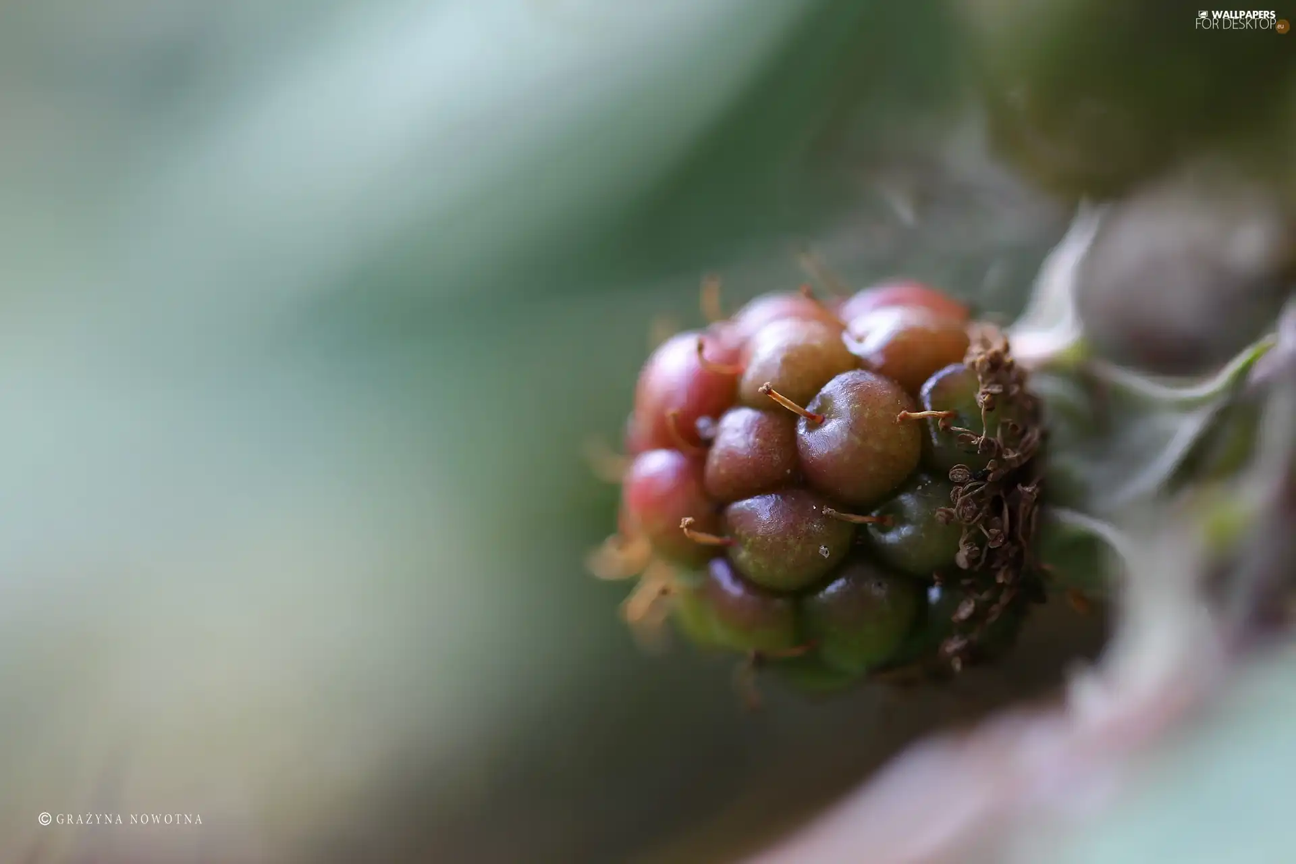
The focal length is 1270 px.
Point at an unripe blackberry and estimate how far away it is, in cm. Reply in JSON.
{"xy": [832, 486], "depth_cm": 4.8}
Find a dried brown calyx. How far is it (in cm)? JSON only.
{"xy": [995, 497], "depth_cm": 4.8}
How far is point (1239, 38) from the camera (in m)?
0.06
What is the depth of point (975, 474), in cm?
4.8
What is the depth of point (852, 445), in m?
0.05
